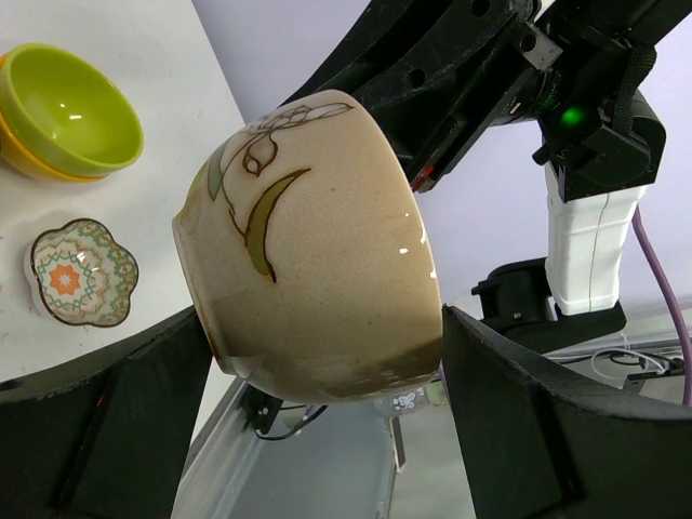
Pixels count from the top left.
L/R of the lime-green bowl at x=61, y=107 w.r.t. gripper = left
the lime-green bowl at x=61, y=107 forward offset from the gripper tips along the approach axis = 25.8 cm
